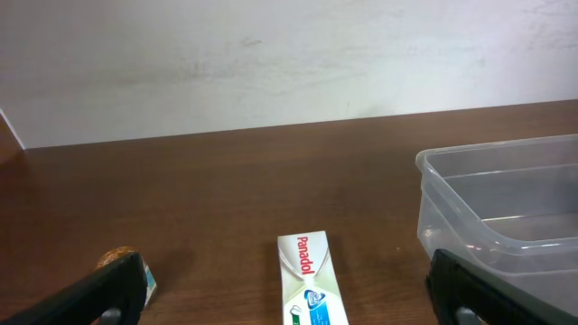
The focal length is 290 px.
the surface at 201,204 distance to camera = 40.1 cm
the surface at 450,48 distance to camera = 56.2 cm
the surface at 36,276 distance to camera = 31.2 cm
the surface at 177,242 distance to camera = 34.3 cm
the surface at 226,79 distance to camera = 56.5 cm
the surface at 125,63 distance to camera = 53.8 cm
depth to the surface at 550,254 = 18.4 cm
estimated 3D distance, the surface at 201,204 to the surface at 226,79 = 27.2 cm
